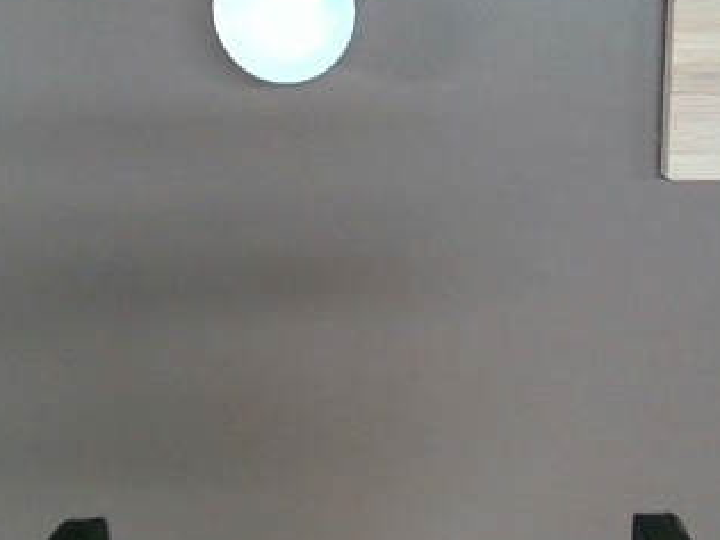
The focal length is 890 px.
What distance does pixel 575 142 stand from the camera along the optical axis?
1.790 feet

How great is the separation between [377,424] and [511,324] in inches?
4.55

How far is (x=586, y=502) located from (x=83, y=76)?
44.0cm

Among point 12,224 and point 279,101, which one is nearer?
point 279,101

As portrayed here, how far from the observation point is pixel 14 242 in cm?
59.4

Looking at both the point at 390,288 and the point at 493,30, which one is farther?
the point at 390,288

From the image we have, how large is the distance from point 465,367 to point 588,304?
0.092 m

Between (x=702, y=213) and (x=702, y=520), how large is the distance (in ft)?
0.730

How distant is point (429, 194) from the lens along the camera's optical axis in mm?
563

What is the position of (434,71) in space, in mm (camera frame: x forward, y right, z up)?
(541, 47, 124)

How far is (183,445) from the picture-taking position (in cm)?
62.7

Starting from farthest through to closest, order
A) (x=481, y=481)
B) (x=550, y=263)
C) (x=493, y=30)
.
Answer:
(x=481, y=481) → (x=550, y=263) → (x=493, y=30)

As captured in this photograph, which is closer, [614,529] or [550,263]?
[550,263]

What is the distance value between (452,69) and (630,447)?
0.285 metres

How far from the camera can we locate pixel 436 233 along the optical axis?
57.0 centimetres

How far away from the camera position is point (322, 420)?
2.012ft

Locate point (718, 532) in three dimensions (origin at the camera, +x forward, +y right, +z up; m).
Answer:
(0.615, 0.254, -0.185)

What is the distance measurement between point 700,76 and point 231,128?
293mm

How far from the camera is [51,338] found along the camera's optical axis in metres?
0.612

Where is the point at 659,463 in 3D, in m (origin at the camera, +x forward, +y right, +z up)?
(0.604, 0.207, -0.133)

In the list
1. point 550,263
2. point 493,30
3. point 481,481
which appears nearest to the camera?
point 493,30

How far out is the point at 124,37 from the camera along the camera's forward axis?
550 mm

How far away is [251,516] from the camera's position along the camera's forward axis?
0.639 metres
